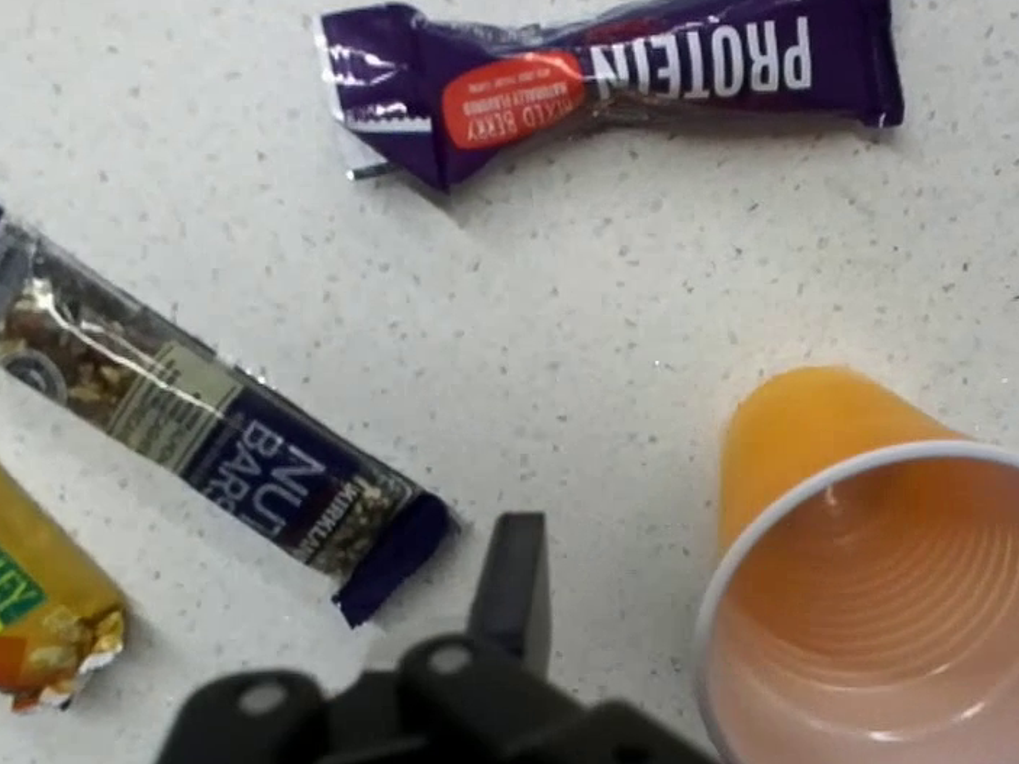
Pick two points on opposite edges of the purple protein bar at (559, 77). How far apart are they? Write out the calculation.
Physical size ~ 14.3 cm
Edge pixels: (335, 114), (890, 23)
Apparent size = sqrt((890 - 335)**2 + (114 - 23)**2) = 562 px
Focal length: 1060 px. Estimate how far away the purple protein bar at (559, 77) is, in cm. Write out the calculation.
Depth = focal length * physical size / apparent size = 1060 * 14.3 / 562 = 27.0 cm
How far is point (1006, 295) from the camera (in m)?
0.311
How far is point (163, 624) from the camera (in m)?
0.341
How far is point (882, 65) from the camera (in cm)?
27.6
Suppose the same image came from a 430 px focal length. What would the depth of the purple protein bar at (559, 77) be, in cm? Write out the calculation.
Depth = focal length * physical size / apparent size = 430 * 14.3 / 562 = 10.9 cm
